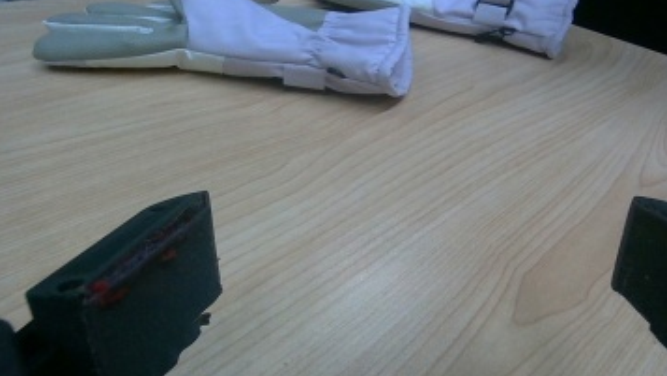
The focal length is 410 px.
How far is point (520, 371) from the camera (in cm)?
13.3
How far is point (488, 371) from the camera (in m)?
0.132
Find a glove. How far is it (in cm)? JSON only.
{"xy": [221, 34], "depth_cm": 25.7}
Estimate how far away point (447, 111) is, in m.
0.266
